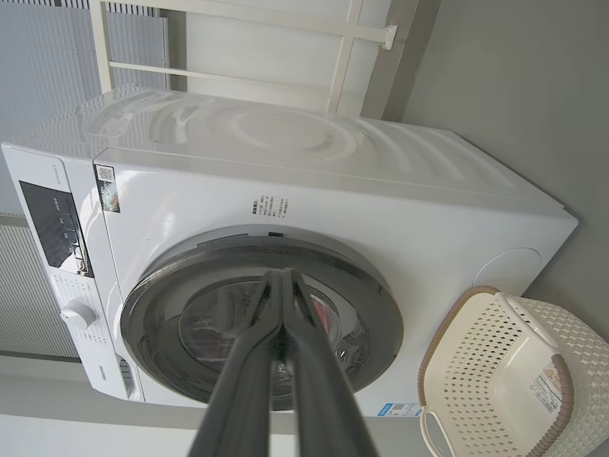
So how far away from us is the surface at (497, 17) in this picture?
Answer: 30 inches
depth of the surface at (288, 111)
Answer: 31 inches
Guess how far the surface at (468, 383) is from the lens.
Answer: 24 inches
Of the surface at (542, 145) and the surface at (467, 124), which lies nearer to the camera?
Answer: the surface at (542, 145)
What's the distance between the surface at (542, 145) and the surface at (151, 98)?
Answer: 31 inches
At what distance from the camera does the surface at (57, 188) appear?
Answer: 15 inches
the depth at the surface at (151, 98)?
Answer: 27 inches
